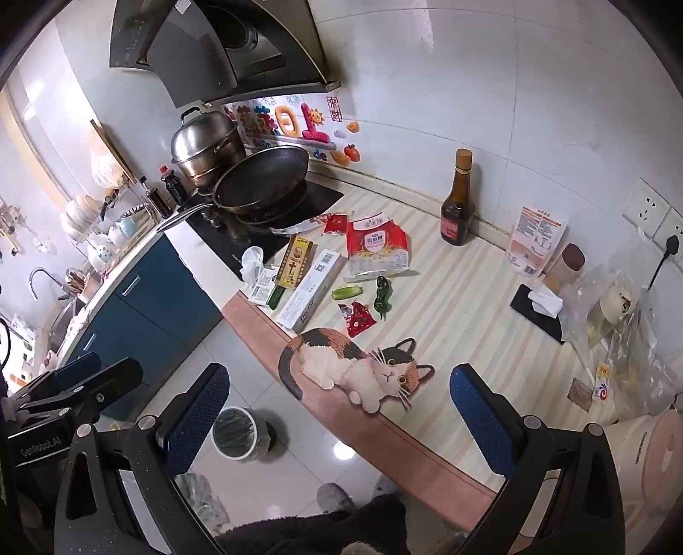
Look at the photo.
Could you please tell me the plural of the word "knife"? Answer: Knives
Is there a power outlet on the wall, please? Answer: Yes, on the right.
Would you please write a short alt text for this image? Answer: Robot grippers facing a cluttered kitchen counter
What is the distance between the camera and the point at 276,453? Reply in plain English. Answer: Looks like 43.6 inches.
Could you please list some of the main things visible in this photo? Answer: There is a stove with a pan and a pot, a range hood, a brown bottle, food packets, green vegetables, a cat-shaped mat, a trash bin and black robot grippers.
